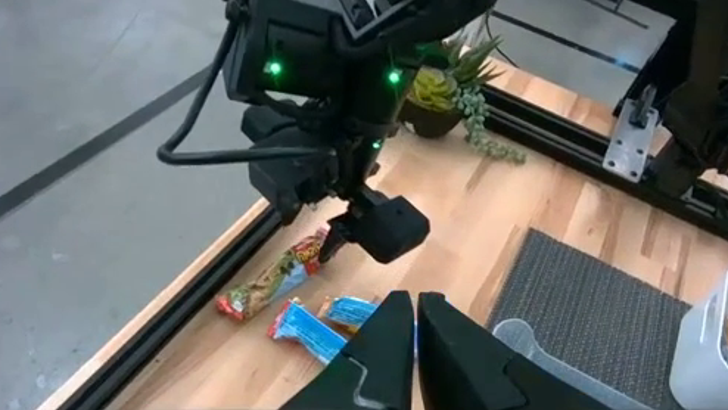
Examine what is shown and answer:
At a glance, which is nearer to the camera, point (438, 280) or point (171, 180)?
point (438, 280)

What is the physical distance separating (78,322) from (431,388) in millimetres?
1459

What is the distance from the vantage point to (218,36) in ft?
7.425

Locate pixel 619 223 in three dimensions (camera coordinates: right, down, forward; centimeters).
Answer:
(31.7, 2.3, 58.3)

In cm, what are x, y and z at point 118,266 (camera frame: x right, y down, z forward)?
(-72.6, 18.2, 141.0)

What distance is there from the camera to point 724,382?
0.384 metres

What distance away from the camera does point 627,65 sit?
2.573 metres

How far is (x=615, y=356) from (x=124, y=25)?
8.003 feet

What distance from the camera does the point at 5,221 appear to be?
1472 millimetres

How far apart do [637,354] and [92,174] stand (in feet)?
5.565

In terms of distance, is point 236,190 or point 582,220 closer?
point 582,220

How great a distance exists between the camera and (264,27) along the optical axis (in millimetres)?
295

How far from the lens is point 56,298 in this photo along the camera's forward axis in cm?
132.1

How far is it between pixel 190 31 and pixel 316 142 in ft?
7.214

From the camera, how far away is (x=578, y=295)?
502 millimetres

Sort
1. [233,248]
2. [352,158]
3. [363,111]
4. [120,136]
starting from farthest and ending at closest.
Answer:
[120,136] > [233,248] > [352,158] > [363,111]

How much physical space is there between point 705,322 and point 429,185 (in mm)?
314

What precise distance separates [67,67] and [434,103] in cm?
198.0

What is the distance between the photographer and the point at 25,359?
1203 mm

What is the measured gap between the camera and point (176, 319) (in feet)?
1.367

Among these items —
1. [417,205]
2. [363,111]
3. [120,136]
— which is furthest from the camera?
[120,136]

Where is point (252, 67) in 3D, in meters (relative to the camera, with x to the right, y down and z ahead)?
(-0.069, -0.085, 0.302)

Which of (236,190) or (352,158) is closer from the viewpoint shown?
(352,158)
